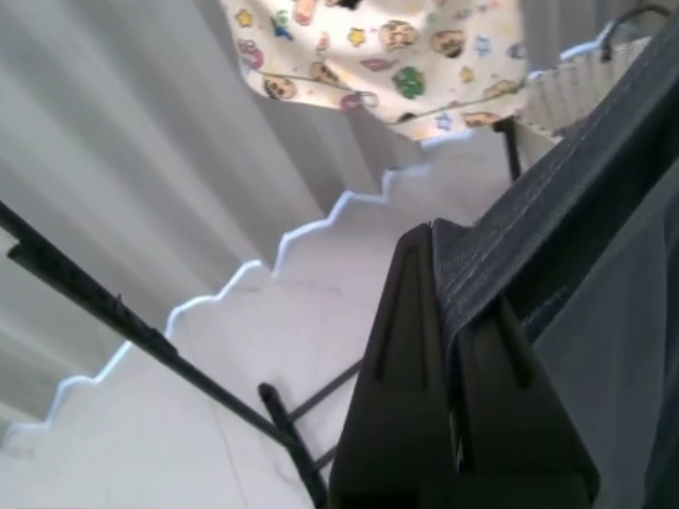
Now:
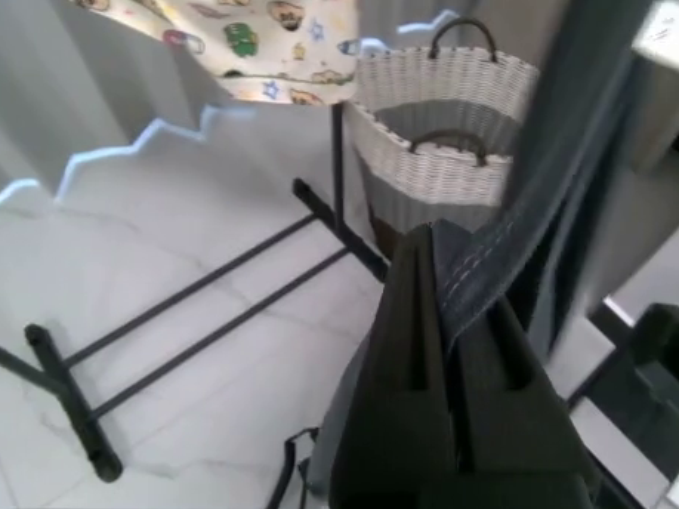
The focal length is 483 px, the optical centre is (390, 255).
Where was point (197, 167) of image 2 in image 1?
[384, 227]
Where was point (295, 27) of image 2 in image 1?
[458, 52]
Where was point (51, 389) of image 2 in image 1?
[281, 441]
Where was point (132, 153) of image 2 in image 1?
[328, 224]
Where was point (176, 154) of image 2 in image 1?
[365, 219]
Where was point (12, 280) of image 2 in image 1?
[247, 346]
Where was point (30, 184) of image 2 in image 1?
[255, 264]
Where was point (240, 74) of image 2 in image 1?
[412, 116]
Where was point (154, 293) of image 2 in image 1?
[359, 348]
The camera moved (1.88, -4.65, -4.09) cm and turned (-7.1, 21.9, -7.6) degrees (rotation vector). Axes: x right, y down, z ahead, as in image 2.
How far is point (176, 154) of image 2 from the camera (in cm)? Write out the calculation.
Same point in image 1: (365, 219)
Lens distortion: small
Without the rotation = (365, 219) rotated by (7.1, -21.9, 7.6) degrees = (174, 134)
Shift in y = 134 − 154 = -20 px
Pixels from centre = 134 − 255 = -121 px
Depth = (focal length × move down − pixels from centre × move ahead) / shift = (483 × (-4.65) − (-121) × (-4.09)) / (-20) = (-2245.95 − 494.89) / (-20) = -2740.84 / (-20) = 137.0 cm
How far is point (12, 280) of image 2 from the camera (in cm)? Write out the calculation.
Same point in image 1: (247, 346)
Lens distortion: small
Without the rotation = (247, 346) rotated by (7.1, -21.9, 7.6) degrees = (2, 260)
Shift in y = 260 − 280 = -20 px
Pixels from centre = 260 − 255 = 5 px
Depth = (focal length × move down − pixels from centre × move ahead) / shift = (483 × (-4.65) − 5 × (-4.09)) / (-20) = (-2245.95 − (-20.45)) / (-20) = -2225.5 / (-20) = 111.3 cm
